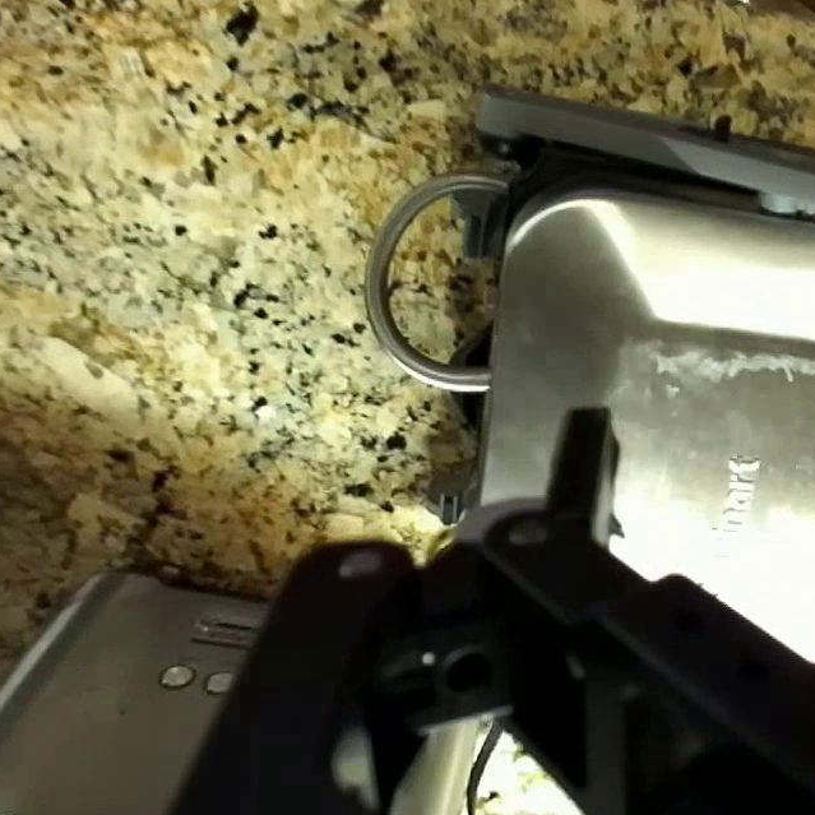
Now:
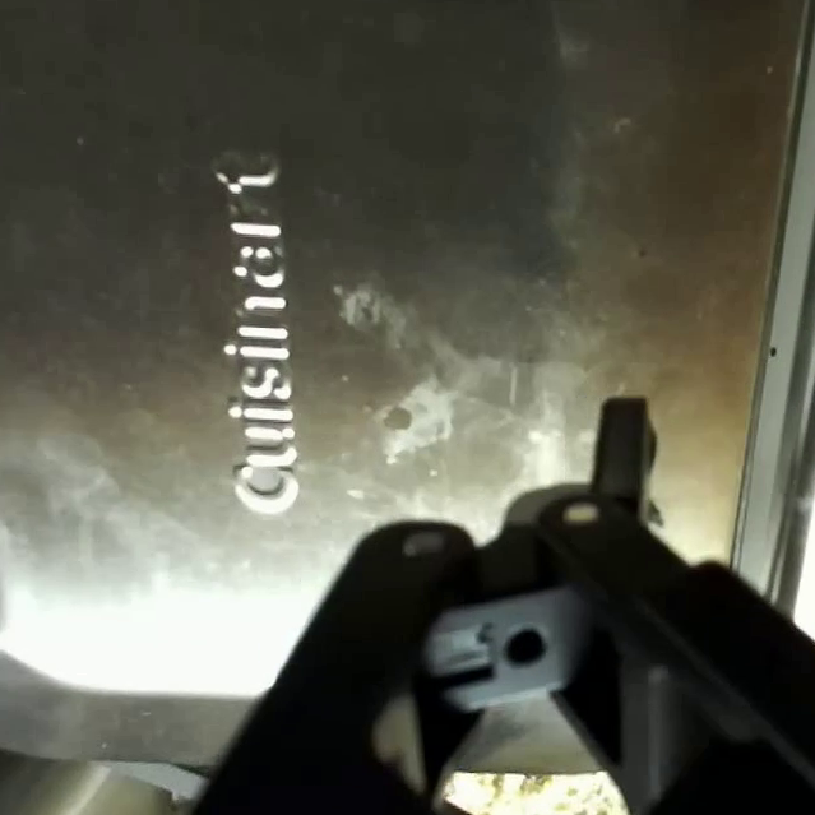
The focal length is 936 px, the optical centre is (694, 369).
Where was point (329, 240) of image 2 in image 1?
[773, 490]
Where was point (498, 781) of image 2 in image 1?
hidden
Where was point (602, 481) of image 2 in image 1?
on the gripper
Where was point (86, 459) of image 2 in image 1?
hidden
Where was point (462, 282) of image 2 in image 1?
out of view
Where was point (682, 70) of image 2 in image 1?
out of view
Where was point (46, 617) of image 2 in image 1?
hidden
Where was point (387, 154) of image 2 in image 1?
[808, 460]
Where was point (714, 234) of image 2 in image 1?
out of view
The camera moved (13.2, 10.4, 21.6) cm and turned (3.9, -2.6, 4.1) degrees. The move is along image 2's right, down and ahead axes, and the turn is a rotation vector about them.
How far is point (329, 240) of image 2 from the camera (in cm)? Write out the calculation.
Same point in image 1: (773, 490)
Lens distortion: small
Corrected for the turn = (773, 490) rotated by (-3.9, 2.6, -4.1) degrees = (828, 549)
Shift in x = 828 - 329 = 499 px
Pixels from centre = 828 - 694 = 134 px
Depth = (focal length * move right - pixels from centre * move ahead) / shift = (936 * 13.2 - 134 * 21.6) / 499 = (12355.2 - 2894.4) / 499 = 9460.8 / 499 = 19.0 cm
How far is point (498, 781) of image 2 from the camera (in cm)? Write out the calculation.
Same point in image 1: hidden, so can't triangulate
Depth: about 44.2 cm
